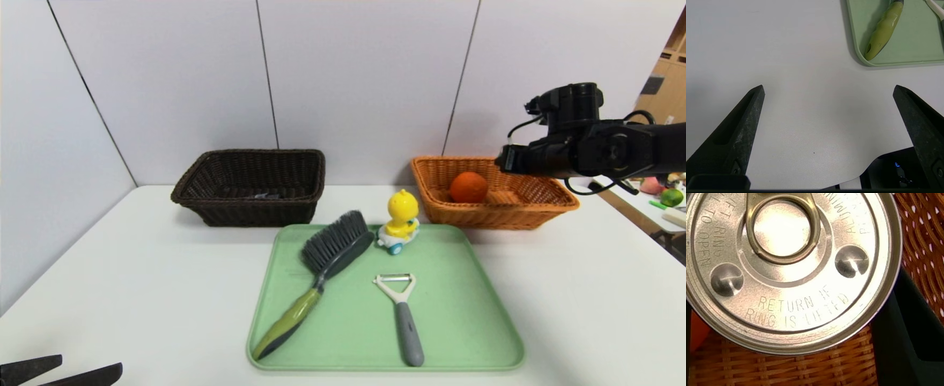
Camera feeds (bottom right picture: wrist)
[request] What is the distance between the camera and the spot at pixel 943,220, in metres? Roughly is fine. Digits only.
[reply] 0.20
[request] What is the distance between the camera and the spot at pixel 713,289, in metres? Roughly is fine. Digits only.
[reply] 0.09
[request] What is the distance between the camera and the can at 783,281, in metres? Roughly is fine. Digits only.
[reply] 0.10
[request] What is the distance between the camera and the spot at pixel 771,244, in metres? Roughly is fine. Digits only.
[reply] 0.10
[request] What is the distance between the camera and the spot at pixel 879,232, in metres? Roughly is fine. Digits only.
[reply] 0.11
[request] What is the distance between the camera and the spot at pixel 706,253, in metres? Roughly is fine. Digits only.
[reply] 0.10
